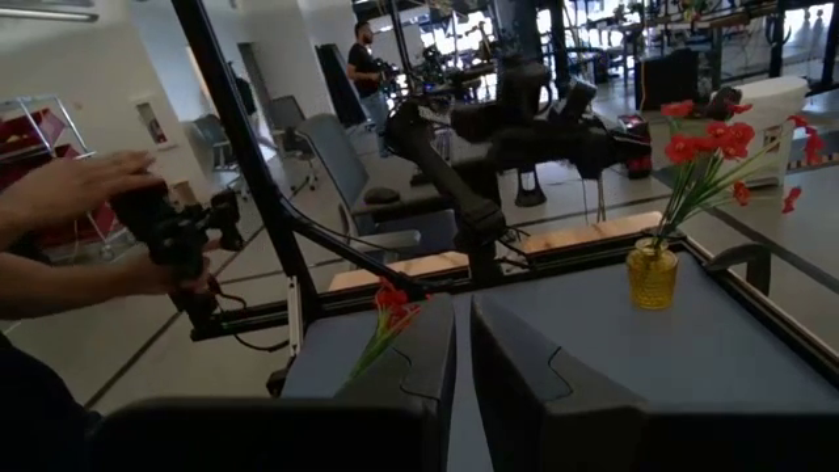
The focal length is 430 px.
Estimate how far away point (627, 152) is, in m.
0.577
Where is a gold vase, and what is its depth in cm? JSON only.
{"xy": [650, 262], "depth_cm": 64.9}
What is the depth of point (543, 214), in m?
3.010
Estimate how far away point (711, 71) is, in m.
3.884
